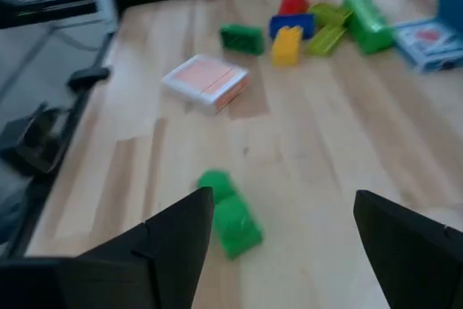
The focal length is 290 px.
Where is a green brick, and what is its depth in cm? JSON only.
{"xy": [229, 222], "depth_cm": 20.0}
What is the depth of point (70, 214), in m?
0.262
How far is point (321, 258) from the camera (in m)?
0.212
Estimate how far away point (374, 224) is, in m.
0.091
